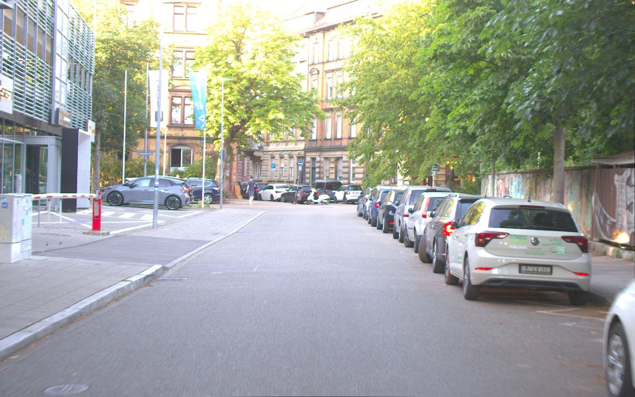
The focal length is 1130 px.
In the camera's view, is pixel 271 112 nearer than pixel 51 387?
No

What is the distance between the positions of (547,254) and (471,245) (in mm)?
1330

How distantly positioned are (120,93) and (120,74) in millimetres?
6705

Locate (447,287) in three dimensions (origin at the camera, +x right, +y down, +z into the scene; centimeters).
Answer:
(200, 140, 1718)

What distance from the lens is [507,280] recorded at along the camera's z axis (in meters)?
15.3

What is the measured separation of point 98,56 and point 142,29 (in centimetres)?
2004

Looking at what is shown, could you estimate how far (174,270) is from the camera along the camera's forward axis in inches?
784

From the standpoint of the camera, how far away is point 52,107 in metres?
40.6

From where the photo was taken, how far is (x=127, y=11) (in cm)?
7395

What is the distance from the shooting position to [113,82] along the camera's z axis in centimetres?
6149

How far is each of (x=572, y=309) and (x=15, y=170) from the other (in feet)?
87.4

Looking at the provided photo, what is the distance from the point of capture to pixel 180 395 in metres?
7.92

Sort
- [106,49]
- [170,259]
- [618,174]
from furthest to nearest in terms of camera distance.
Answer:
1. [106,49]
2. [618,174]
3. [170,259]

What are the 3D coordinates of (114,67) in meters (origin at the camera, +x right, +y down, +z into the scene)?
(-10.62, -6.65, 59.88)

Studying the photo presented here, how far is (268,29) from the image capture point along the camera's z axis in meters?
72.9

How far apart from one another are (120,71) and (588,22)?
50.4m

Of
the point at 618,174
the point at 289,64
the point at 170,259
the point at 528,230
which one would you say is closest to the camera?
the point at 528,230

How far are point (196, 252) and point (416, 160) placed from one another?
2709 cm

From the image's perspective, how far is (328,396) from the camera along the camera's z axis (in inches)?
314

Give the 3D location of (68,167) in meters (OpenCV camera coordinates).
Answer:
(-9.37, -1.02, 43.04)

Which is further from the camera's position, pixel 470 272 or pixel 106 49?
pixel 106 49

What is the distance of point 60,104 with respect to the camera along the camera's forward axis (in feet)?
138

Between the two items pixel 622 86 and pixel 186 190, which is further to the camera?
pixel 186 190
